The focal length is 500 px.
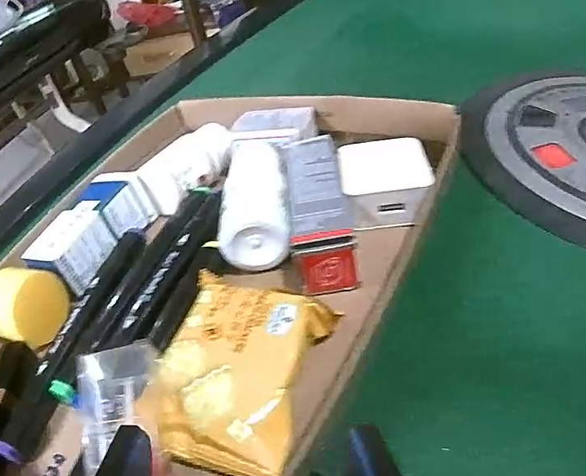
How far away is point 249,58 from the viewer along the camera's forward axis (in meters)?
0.51

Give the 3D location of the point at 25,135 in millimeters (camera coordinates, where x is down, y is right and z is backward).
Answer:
(-590, -1391, -2384)

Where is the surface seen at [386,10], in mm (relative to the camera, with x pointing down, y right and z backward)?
(-272, 113, -551)

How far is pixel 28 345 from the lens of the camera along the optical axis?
8.95 inches

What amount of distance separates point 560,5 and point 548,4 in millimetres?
14

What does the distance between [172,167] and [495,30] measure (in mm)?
360

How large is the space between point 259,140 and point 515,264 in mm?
158

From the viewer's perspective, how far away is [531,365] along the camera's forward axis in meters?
0.18

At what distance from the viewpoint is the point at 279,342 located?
0.18 m

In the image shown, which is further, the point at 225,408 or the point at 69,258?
the point at 69,258

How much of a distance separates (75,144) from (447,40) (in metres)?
0.36

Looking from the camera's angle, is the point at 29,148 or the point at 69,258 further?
the point at 29,148

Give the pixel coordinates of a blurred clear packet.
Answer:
(116, 393)

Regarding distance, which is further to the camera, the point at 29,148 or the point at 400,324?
the point at 29,148

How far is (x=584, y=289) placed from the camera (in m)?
0.20

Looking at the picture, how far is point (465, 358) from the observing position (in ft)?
0.63

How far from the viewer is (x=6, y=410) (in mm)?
197

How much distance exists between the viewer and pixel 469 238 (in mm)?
242
